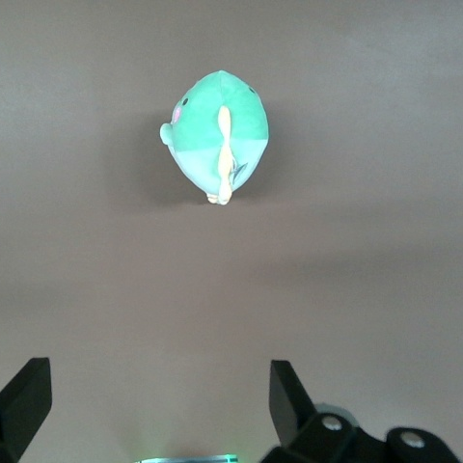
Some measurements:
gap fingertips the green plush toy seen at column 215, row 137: 25.7 centimetres
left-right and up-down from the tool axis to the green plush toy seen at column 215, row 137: right by 3.9 centimetres and up by 12.9 centimetres
